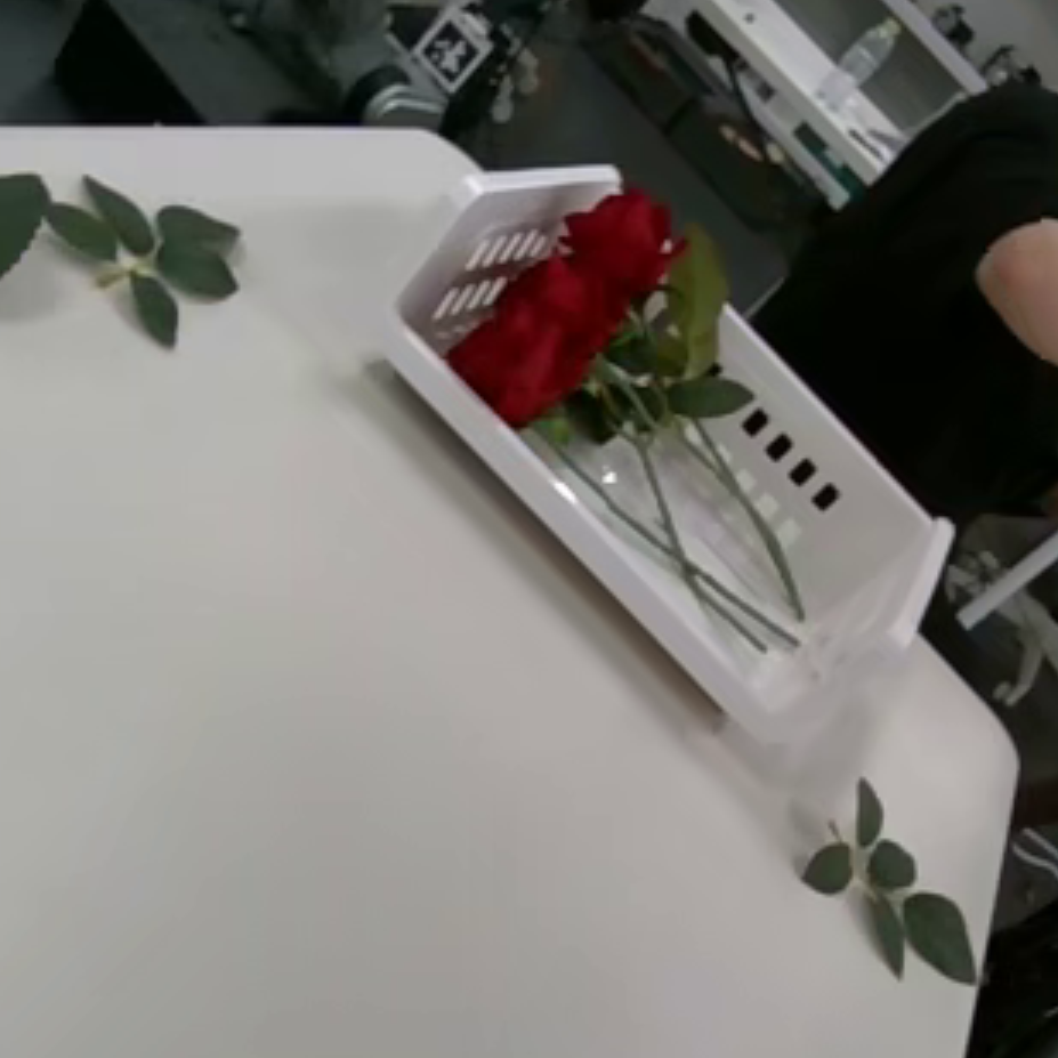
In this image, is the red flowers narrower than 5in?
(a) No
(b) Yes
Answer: b
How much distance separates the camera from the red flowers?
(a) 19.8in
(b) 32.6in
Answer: b
